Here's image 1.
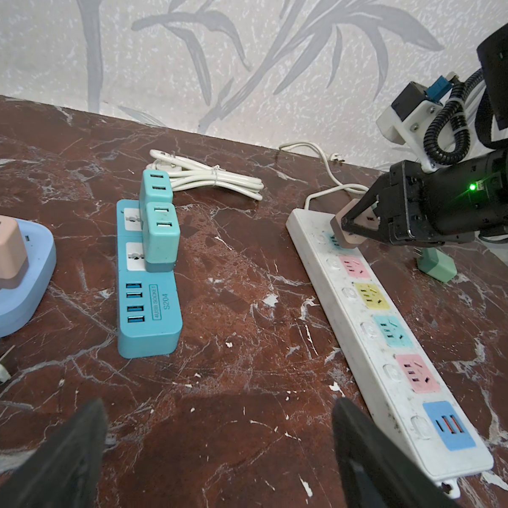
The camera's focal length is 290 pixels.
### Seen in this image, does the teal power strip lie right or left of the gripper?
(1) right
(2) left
(2)

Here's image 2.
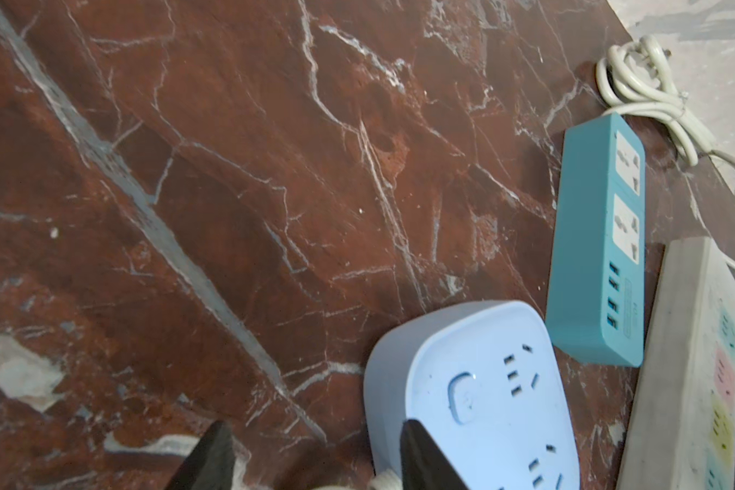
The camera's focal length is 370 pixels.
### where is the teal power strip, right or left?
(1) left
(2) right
(2)

